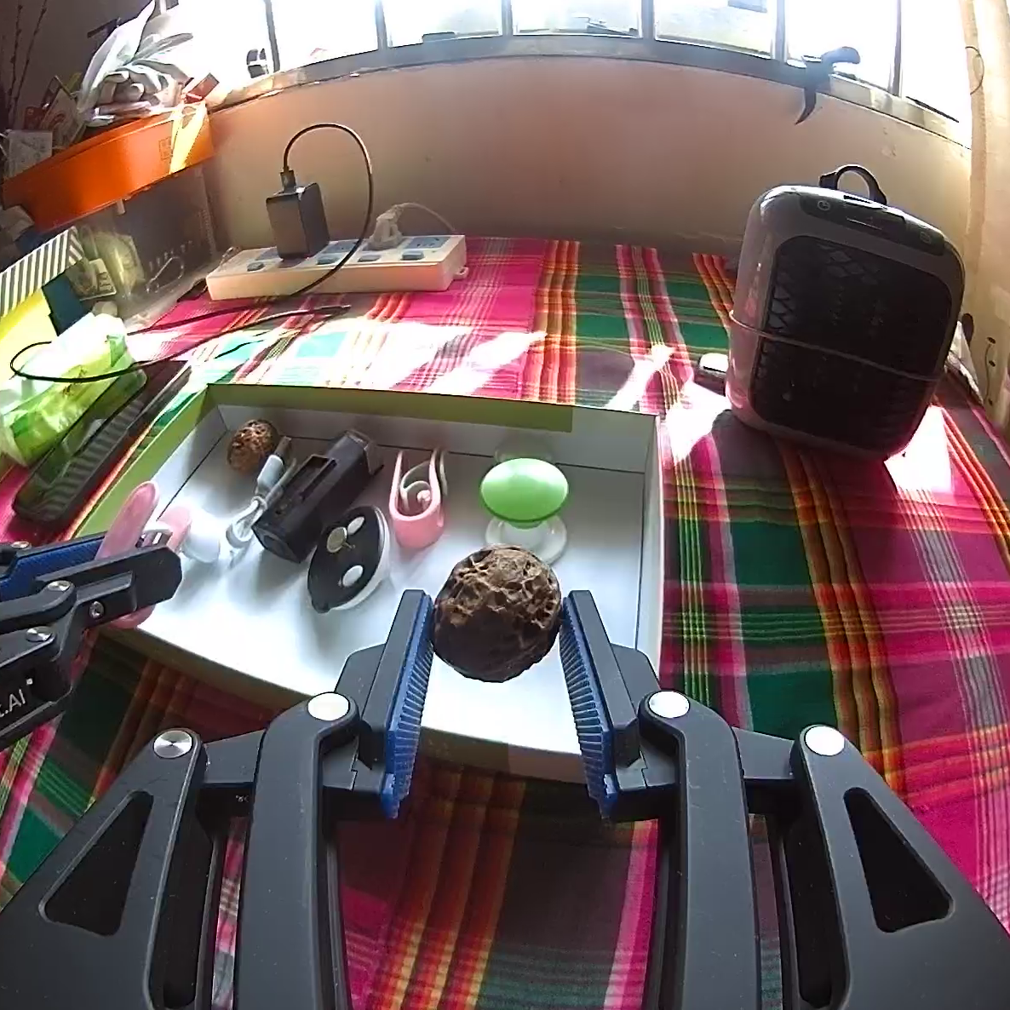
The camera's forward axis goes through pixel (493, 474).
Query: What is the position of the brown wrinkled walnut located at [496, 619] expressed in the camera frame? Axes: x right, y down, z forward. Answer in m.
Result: (0.001, 0.029, 0.103)
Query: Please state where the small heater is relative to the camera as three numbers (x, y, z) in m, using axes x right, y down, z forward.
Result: (0.159, -0.080, 0.186)
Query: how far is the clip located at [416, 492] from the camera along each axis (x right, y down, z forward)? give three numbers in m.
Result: (-0.032, 0.008, 0.224)
